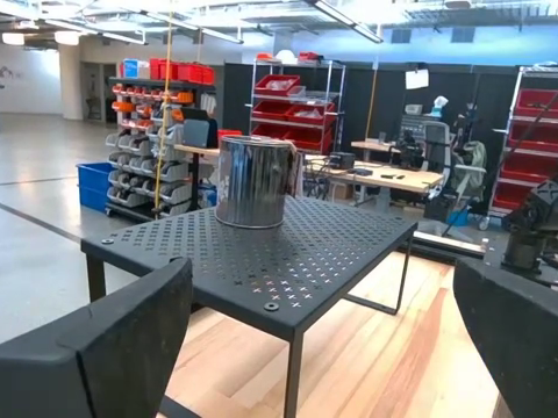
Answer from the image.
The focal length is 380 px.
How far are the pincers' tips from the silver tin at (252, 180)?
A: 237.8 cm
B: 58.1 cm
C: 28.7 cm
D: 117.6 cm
C
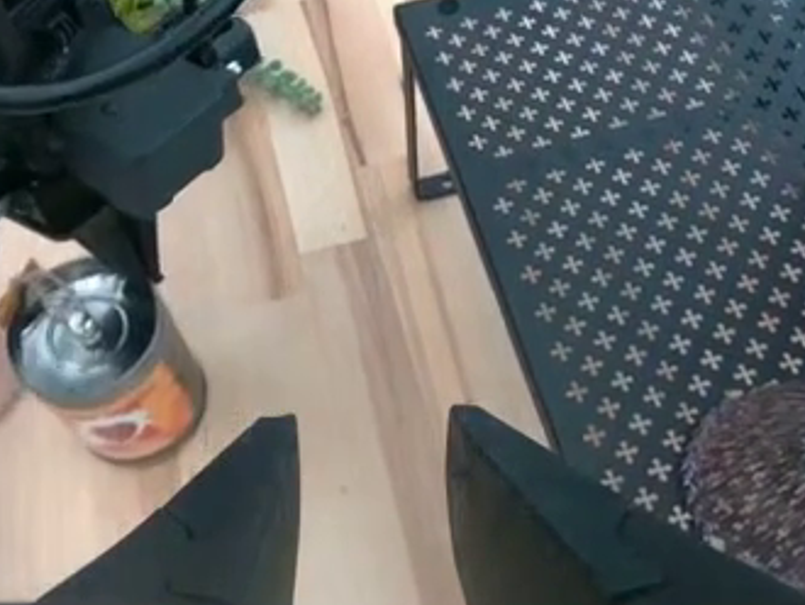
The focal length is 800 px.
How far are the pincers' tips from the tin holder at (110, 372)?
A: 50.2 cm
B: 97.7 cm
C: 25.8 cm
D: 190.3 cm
C
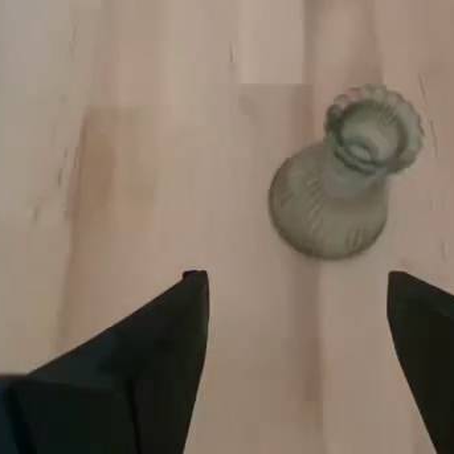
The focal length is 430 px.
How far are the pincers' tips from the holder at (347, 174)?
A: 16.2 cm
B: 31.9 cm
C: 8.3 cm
C
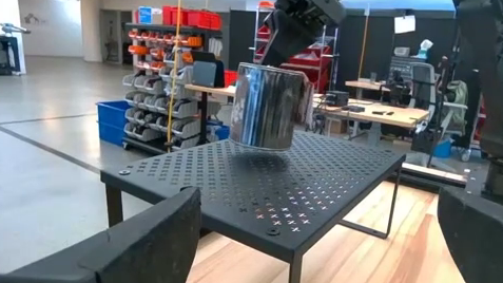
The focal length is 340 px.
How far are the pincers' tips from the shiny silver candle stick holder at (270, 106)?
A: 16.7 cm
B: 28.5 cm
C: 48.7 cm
B
